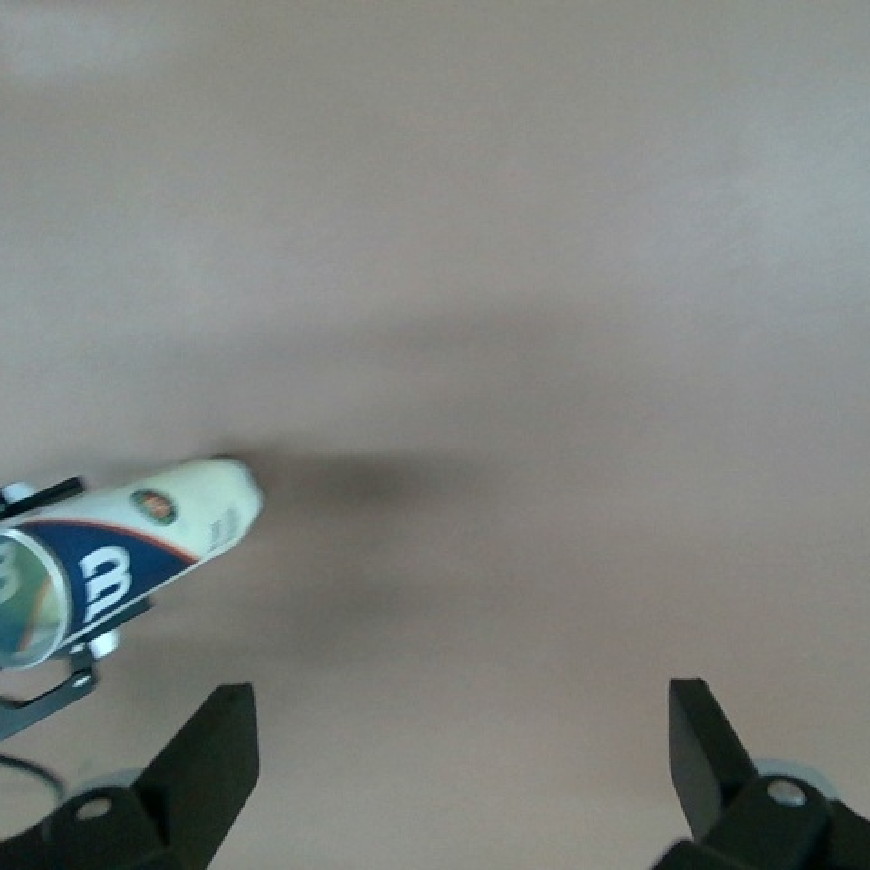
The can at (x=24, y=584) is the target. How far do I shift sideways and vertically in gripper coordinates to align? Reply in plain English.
Aligning the claw with the can at (x=24, y=584) in gripper coordinates takes 0.255 metres left and 0.046 metres down.
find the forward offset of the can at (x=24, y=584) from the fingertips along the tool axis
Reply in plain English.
The forward offset of the can at (x=24, y=584) from the gripper's fingertips along the tool axis is 0.217 metres.
